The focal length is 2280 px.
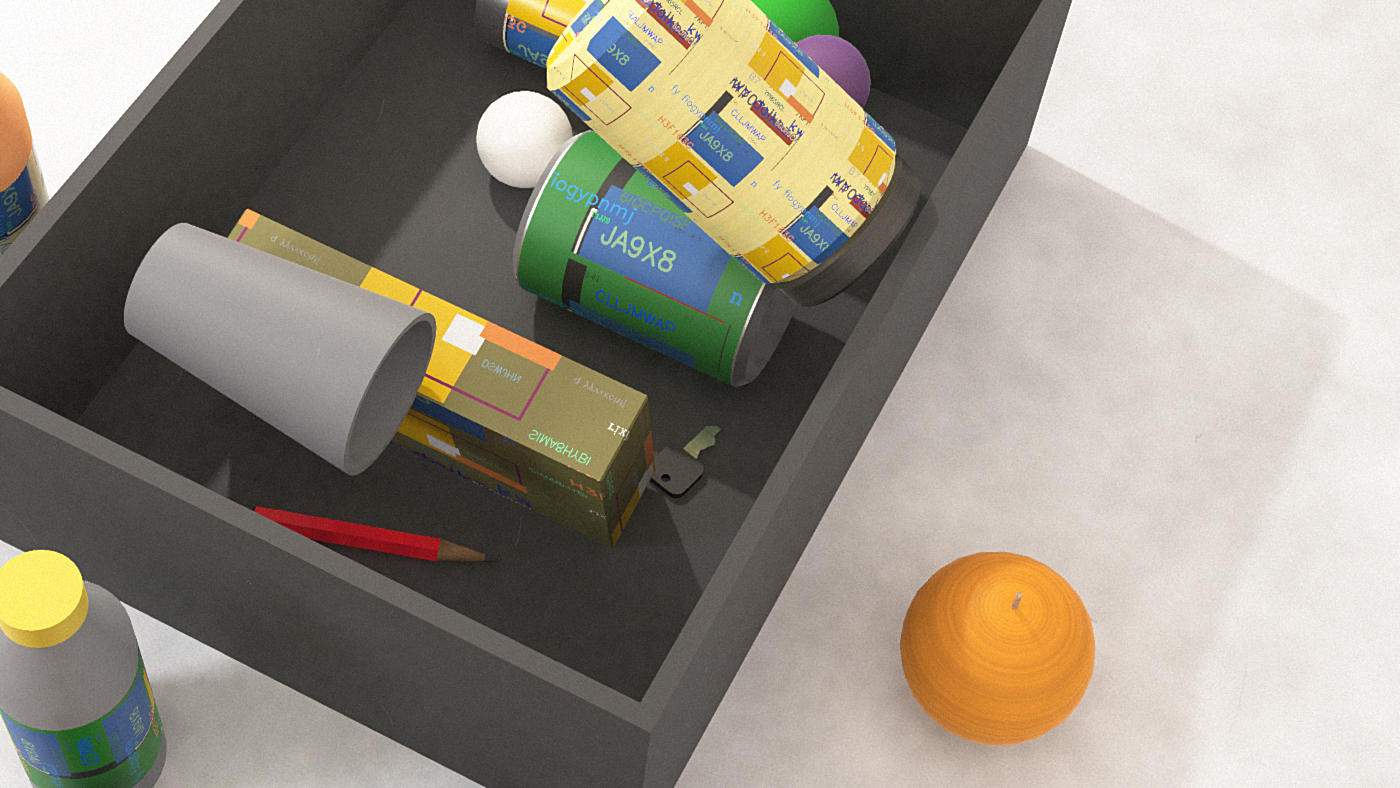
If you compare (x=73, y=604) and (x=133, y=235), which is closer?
(x=73, y=604)

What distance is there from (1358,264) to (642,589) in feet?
1.224

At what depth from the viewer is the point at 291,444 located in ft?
3.108

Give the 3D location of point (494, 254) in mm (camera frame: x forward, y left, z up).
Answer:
(1007, 91, 62)

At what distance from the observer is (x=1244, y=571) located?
0.952 meters

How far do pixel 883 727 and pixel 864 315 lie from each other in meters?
0.167

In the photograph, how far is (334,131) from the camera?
1037 mm

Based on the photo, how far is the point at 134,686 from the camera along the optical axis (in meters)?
0.804

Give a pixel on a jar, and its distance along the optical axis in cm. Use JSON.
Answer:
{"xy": [740, 136], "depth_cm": 84.5}

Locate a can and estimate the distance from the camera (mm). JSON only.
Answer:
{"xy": [643, 266], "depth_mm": 931}

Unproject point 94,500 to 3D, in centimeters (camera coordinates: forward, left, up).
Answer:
(83.6, 22.2, -3.9)

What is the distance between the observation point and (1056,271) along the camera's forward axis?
1.029 meters

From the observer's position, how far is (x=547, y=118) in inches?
39.33

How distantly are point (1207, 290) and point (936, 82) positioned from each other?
0.156 meters

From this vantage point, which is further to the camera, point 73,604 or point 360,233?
point 360,233

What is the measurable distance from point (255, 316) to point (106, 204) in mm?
108

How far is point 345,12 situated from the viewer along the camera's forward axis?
1020 millimetres

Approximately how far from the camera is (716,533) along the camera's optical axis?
0.940m

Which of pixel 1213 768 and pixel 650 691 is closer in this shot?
pixel 650 691
